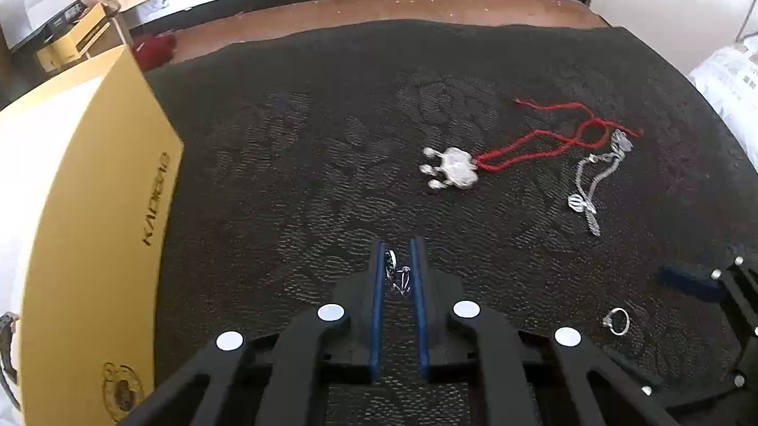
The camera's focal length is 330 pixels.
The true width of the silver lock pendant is 0.041m.
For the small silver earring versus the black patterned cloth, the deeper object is the black patterned cloth.
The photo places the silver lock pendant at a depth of 0.223m.
